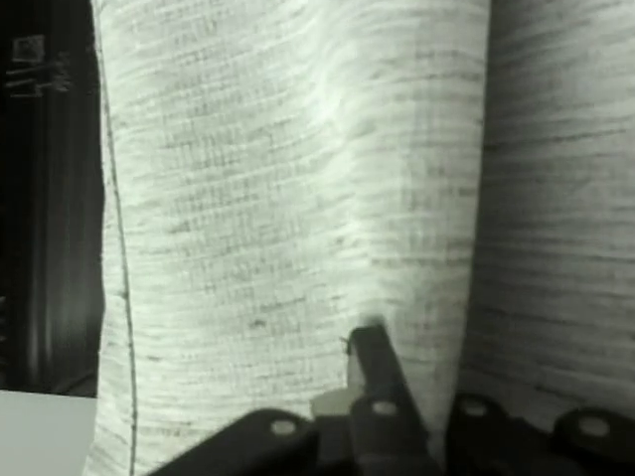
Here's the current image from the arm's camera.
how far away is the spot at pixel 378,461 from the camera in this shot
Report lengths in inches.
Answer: 4.1 inches
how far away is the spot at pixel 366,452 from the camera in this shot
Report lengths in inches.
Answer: 4.3 inches
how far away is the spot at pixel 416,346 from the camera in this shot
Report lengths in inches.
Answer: 5.8 inches
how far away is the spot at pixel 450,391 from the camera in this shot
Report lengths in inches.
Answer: 5.4 inches
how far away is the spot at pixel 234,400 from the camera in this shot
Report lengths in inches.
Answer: 7.5 inches
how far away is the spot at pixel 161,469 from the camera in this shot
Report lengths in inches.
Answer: 4.2 inches
